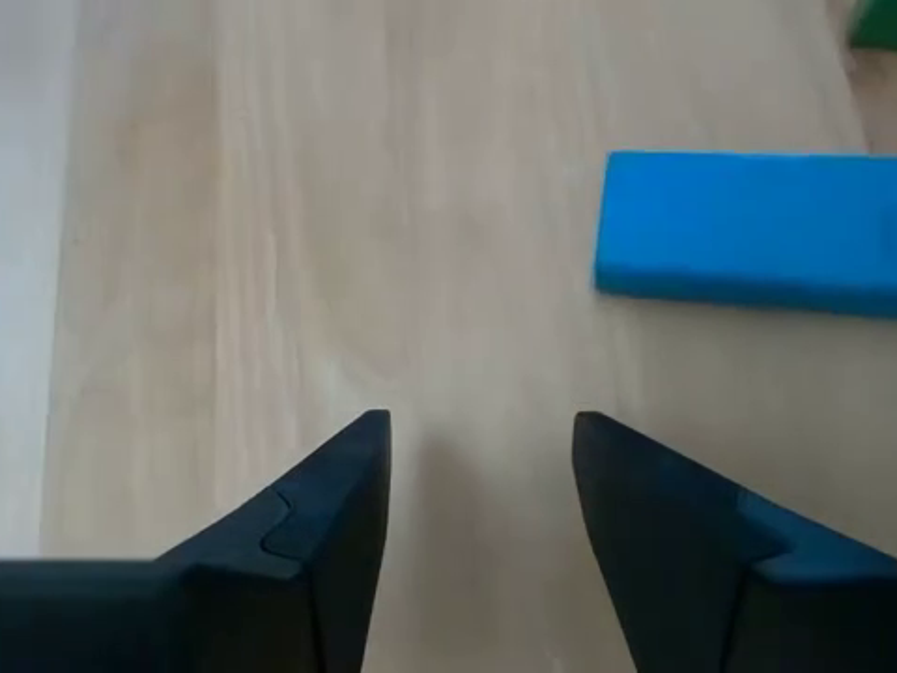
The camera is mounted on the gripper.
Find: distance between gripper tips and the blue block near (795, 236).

My estimate: 2.5 in.

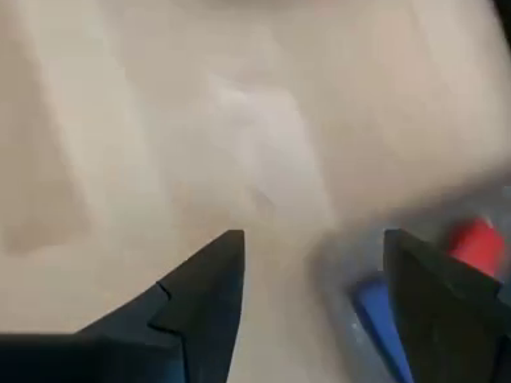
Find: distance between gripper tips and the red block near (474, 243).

My estimate: 7.5 in.

